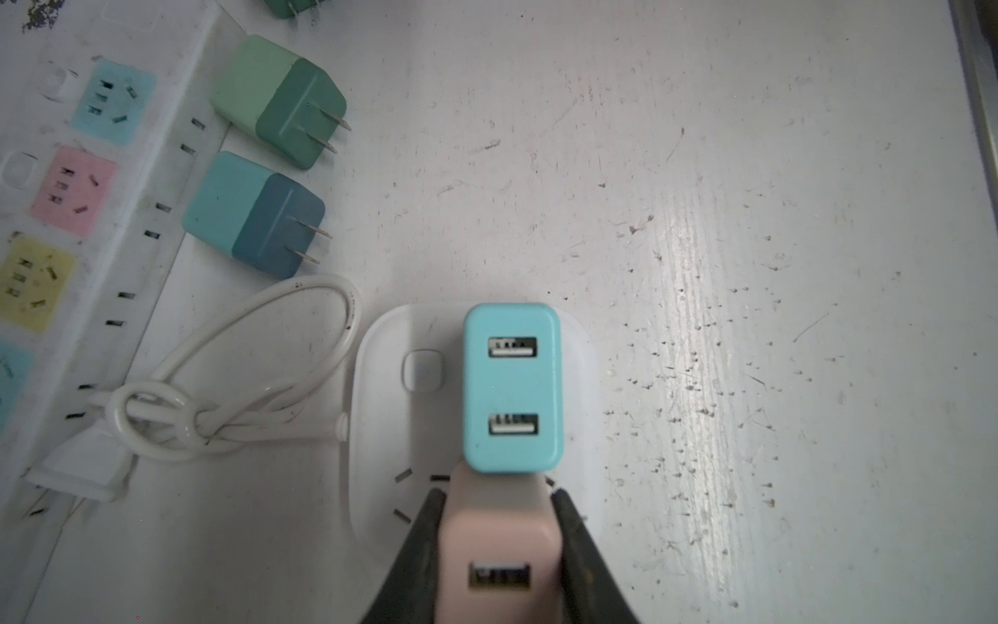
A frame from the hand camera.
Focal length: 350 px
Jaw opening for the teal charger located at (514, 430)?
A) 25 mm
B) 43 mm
A
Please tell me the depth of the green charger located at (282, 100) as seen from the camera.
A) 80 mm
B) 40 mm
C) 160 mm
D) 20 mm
C
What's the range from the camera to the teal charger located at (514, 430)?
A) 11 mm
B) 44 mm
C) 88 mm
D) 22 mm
C
